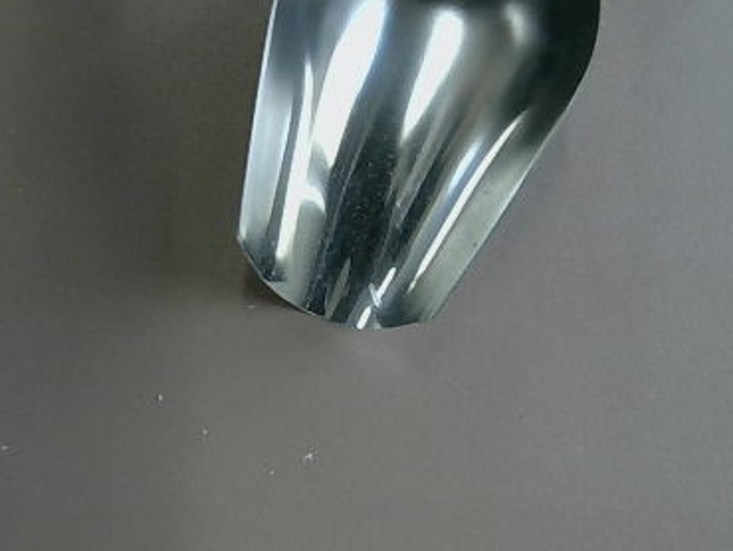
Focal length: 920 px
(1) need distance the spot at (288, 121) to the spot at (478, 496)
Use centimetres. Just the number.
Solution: 14
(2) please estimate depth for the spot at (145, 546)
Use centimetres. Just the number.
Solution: 30
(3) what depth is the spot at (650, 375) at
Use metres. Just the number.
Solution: 0.31
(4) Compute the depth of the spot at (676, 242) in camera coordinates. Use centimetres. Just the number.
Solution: 32
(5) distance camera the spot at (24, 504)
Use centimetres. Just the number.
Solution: 30
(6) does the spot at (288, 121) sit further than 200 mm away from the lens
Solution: yes
